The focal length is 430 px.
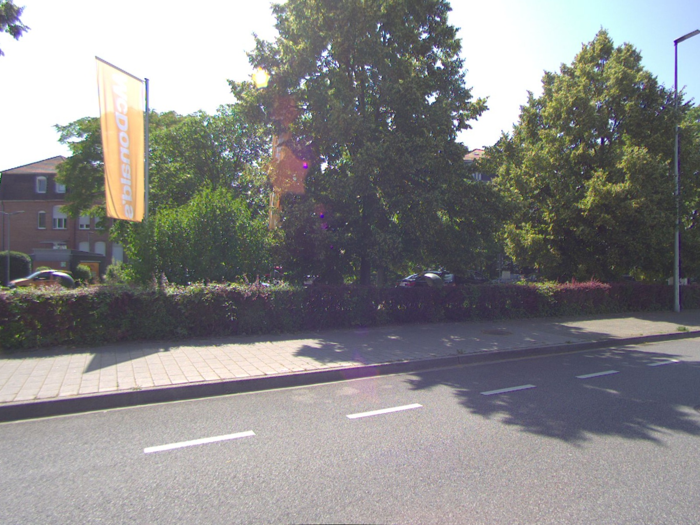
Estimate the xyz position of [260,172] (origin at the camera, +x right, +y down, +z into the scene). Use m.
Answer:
(-2.78, -2.67, 13.23)

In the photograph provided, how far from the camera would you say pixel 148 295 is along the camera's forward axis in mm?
7839

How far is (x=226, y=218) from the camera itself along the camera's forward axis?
1029 cm

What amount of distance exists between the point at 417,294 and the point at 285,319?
354 centimetres

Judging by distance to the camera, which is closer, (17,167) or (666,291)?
(666,291)

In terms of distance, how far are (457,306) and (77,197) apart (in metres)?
36.1

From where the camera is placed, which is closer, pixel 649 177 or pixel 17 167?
pixel 649 177

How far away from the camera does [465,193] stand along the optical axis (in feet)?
42.6

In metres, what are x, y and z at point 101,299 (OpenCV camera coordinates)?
(-4.34, 0.62, 7.41)

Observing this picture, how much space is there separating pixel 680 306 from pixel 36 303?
21.4m

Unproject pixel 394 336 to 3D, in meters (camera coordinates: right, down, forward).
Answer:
(0.90, 1.45, 8.79)

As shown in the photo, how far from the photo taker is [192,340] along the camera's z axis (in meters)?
7.89

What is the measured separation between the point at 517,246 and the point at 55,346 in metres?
17.0

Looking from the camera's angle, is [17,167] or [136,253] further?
[17,167]

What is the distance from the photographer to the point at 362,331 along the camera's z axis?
30.7 feet

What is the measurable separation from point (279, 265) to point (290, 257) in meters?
1.14

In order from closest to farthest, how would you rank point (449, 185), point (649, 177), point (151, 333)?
1. point (151, 333)
2. point (449, 185)
3. point (649, 177)

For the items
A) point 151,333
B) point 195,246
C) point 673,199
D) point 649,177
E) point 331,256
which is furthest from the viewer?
point 673,199

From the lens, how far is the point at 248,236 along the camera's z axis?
1065 cm

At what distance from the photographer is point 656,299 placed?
16.8 metres

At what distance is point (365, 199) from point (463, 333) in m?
4.43

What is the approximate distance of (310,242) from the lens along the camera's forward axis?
11.9 metres

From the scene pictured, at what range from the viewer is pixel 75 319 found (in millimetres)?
7312
